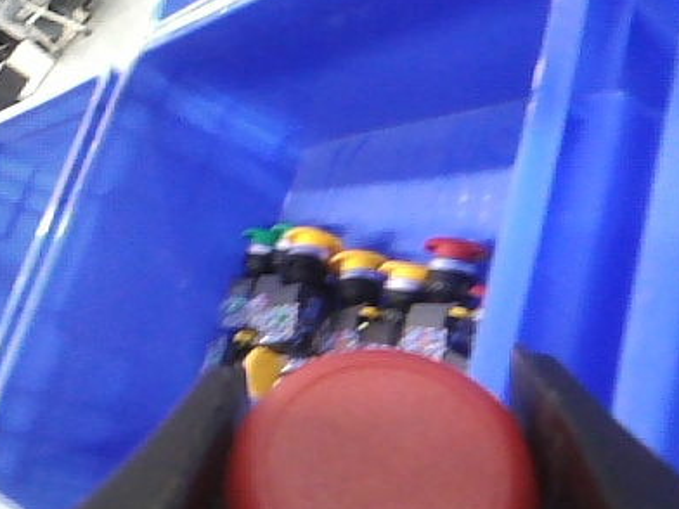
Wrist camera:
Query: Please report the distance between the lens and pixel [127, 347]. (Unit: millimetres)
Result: 611 millimetres
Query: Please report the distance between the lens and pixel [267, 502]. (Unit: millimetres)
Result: 93 millimetres
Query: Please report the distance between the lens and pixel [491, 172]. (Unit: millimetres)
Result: 520 millimetres
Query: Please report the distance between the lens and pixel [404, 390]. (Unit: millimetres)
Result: 103 millimetres
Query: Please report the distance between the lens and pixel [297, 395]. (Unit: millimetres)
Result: 102 millimetres
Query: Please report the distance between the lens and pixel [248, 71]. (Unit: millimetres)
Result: 592 millimetres
